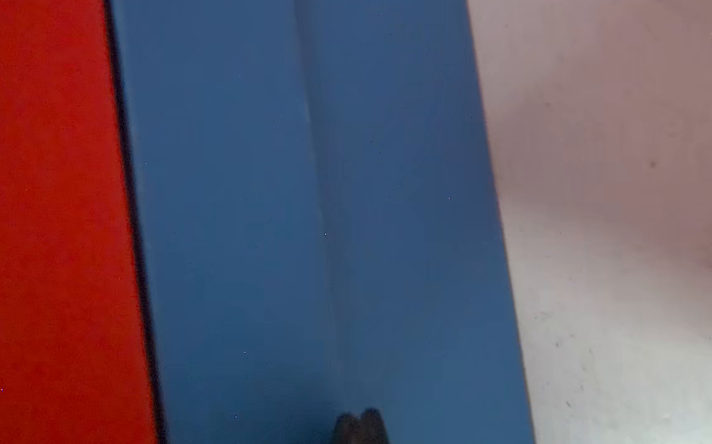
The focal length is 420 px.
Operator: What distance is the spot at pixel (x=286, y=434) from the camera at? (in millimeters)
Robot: 89 millimeters
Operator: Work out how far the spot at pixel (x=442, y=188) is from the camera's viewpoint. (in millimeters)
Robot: 133 millimeters
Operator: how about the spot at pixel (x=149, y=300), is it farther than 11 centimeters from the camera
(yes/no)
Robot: No
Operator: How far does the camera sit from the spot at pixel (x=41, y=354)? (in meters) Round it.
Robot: 0.07 meters
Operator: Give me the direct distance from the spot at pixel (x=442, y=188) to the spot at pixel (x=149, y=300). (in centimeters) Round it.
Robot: 9 centimeters
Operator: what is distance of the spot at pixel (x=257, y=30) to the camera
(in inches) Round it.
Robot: 4 inches
